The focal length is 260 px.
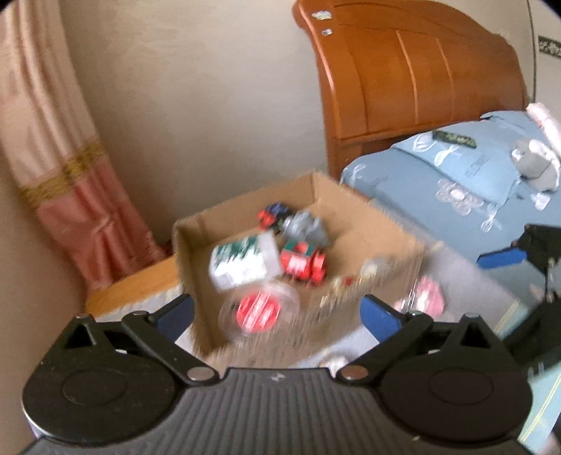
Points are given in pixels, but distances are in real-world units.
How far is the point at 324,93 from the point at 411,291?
2.292 ft

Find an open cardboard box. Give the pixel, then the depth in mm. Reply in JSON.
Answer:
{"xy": [372, 224], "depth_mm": 327}

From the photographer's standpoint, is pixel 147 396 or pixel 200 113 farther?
pixel 200 113

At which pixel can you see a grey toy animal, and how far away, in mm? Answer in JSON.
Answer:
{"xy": [307, 226], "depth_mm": 335}

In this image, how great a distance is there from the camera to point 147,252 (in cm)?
72.2

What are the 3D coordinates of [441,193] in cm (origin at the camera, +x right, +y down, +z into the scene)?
(44.9, -11.6, 60.8)

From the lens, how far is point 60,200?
0.429m

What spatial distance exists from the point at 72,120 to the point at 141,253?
435mm

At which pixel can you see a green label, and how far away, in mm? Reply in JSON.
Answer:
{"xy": [242, 264], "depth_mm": 296}

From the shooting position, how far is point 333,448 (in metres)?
0.035

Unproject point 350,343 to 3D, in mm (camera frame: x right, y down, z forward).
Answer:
(79, 117, 257)

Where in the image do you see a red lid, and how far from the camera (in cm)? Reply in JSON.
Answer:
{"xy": [258, 312], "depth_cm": 24.7}

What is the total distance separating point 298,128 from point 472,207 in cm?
65.0

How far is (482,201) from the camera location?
21.41 inches

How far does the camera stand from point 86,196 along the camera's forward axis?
1.562ft

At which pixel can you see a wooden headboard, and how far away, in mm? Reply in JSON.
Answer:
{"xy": [414, 77], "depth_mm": 740}

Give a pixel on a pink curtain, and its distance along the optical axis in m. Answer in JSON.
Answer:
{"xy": [67, 168], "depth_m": 0.413}

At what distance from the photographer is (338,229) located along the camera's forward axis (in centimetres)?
38.9

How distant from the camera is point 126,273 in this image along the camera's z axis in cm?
59.7

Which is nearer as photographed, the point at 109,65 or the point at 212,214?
the point at 212,214

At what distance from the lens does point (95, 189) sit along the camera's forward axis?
1.647ft

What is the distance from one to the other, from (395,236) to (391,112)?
699 mm

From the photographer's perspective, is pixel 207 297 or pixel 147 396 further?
pixel 207 297
